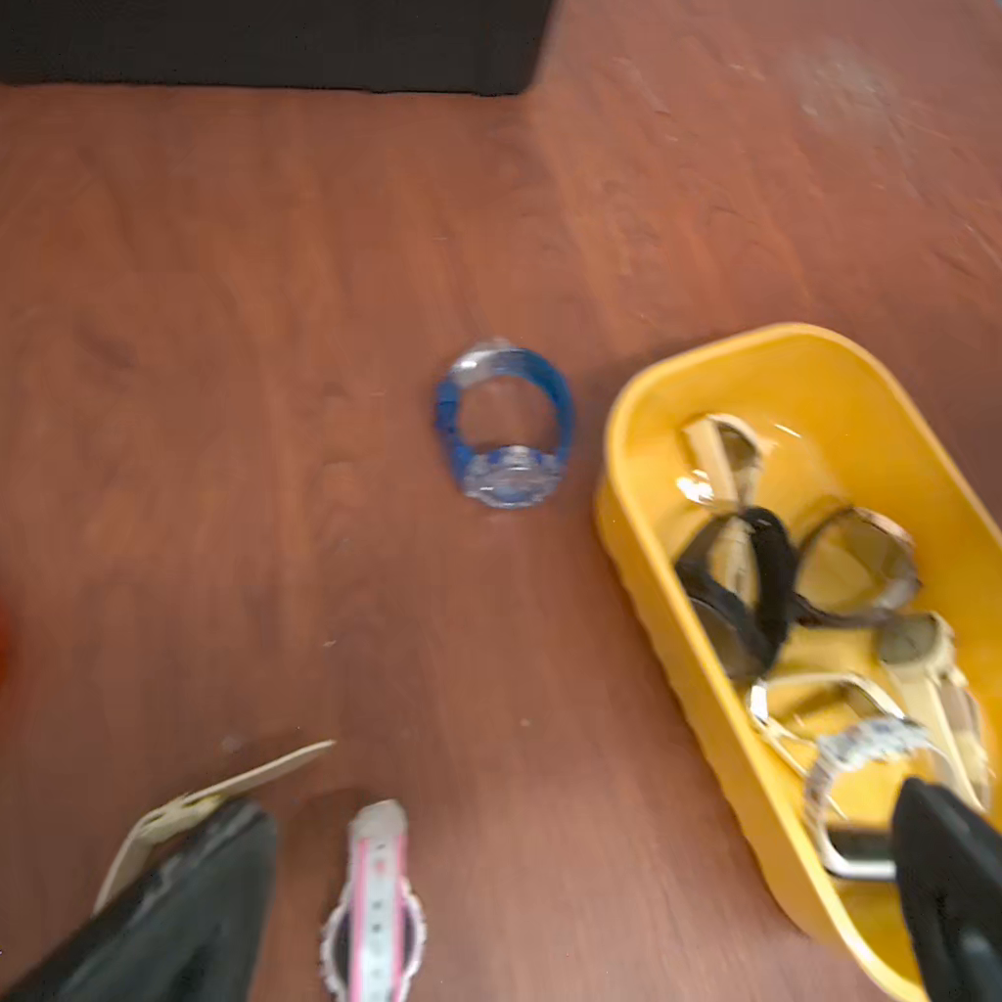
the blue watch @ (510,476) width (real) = 6.9 centimetres
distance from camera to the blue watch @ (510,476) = 29.1 centimetres
